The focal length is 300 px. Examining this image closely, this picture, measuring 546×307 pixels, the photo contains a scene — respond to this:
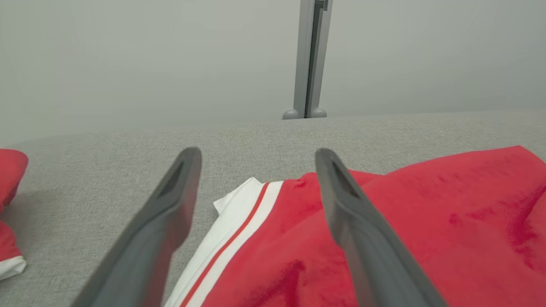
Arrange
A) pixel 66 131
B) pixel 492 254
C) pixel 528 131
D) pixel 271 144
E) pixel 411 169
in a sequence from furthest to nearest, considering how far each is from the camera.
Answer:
pixel 66 131 > pixel 528 131 > pixel 271 144 > pixel 411 169 > pixel 492 254

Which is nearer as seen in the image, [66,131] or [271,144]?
[271,144]

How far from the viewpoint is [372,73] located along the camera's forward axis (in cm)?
70.6

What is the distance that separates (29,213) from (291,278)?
0.834 ft

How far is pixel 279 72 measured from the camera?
2.211 ft

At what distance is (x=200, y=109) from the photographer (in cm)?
69.9

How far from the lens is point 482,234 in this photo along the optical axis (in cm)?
20.0

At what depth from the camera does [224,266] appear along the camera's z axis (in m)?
0.196

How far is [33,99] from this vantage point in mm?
632

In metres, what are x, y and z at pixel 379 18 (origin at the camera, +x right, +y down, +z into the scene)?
(0.229, -0.293, 0.634)

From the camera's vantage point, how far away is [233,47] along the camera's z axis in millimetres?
629

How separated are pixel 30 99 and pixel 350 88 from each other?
0.730 metres

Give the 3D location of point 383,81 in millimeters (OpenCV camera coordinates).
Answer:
(266, -174, 720)

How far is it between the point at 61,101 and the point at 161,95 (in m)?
0.220

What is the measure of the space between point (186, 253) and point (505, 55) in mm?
856

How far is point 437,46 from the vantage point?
68.4 cm

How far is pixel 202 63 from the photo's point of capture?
2.091 feet

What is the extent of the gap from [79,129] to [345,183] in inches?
30.03

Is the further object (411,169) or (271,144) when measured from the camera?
(271,144)

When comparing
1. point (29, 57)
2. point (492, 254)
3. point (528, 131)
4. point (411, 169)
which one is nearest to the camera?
point (492, 254)

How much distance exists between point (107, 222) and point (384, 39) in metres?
0.645

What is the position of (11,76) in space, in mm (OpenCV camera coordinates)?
(-554, -163, 597)

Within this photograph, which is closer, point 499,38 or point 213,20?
point 213,20
